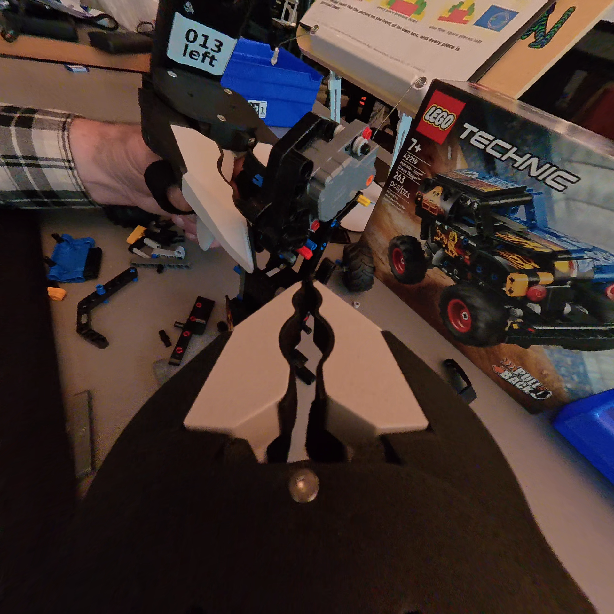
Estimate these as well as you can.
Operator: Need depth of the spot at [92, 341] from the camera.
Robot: 7.8 in.
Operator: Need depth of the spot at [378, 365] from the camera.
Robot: 3.2 in.
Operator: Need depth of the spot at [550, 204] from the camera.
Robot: 7.3 in.
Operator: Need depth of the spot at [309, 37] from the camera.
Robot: 14.4 in.
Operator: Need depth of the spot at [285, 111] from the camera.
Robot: 22.2 in.
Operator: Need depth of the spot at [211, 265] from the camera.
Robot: 11.3 in.
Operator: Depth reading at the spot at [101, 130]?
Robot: 8.6 in.
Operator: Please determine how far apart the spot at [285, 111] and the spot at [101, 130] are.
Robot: 18.2 in.
